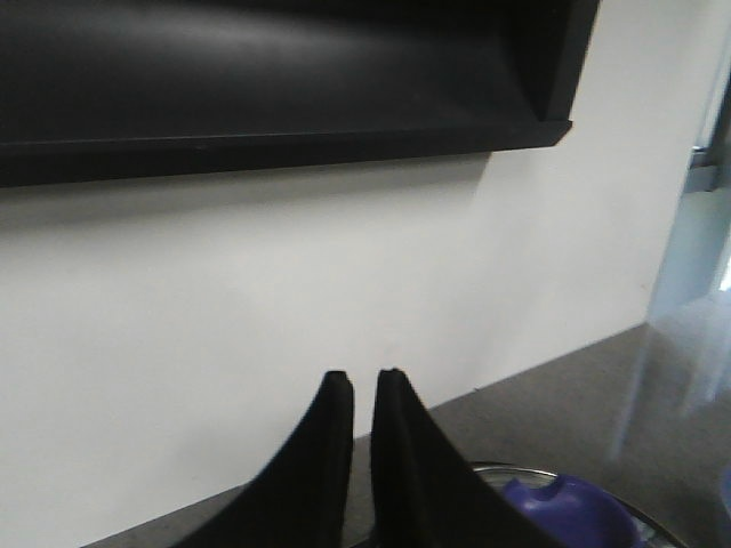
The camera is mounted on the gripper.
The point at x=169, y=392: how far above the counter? about 4.5 in
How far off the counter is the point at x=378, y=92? about 13.4 in
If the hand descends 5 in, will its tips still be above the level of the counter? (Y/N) Y
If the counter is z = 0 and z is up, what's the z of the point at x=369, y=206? about 9.4 in
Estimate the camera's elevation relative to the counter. about 15.7 in
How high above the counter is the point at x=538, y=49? about 14.6 in
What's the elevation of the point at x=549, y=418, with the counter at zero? about 0.0 in
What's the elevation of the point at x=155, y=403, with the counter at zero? about 4.2 in
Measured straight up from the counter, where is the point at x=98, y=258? about 9.2 in
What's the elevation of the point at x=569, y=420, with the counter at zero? about 0.0 in
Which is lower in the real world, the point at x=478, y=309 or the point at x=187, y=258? the point at x=478, y=309
